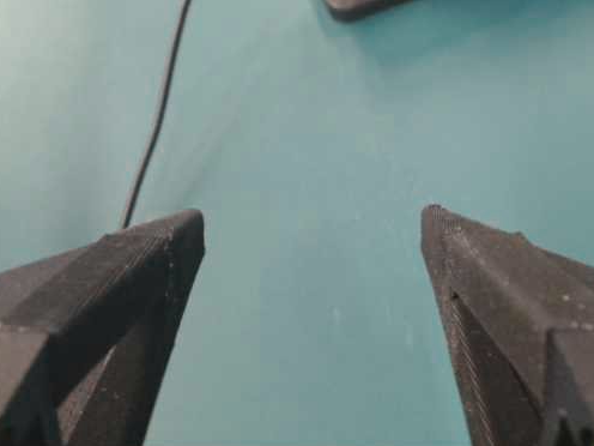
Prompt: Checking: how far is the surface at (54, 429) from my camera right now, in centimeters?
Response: 8.3 cm

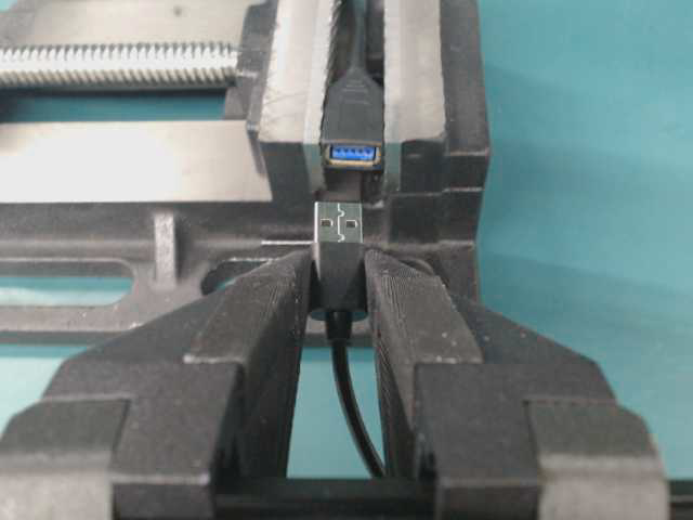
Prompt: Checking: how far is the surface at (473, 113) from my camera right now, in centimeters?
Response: 19.9 cm

